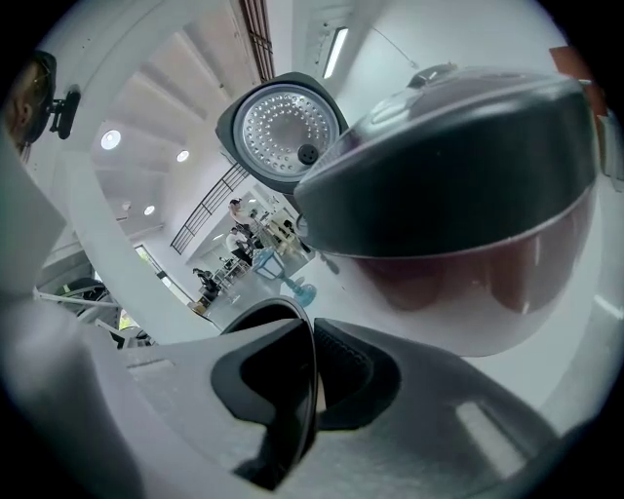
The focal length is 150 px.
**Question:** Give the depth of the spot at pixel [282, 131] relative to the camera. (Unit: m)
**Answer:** Approximately 0.273 m

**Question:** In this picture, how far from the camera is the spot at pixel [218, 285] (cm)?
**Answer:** Approximately 492.4 cm

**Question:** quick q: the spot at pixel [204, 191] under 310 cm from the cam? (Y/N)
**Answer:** N

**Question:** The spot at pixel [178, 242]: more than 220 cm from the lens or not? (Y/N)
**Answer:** Y

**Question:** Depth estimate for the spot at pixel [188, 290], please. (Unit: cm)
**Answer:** Approximately 472.5 cm

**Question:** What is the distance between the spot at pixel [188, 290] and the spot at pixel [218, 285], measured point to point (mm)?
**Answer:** Approximately 1431 mm

